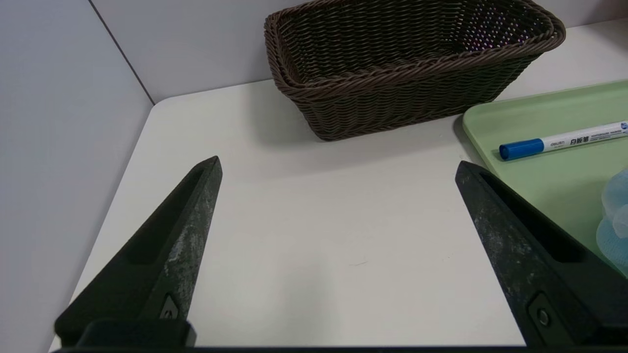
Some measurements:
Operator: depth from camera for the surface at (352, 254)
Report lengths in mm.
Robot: 287 mm.
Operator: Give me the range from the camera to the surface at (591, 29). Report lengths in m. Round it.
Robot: 0.48 m.
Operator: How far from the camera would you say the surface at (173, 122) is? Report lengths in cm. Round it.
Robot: 47 cm.
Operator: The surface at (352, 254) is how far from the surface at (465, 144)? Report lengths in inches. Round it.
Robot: 7 in.
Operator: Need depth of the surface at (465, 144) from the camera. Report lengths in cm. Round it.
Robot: 36 cm.
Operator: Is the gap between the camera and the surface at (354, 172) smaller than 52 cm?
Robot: Yes.
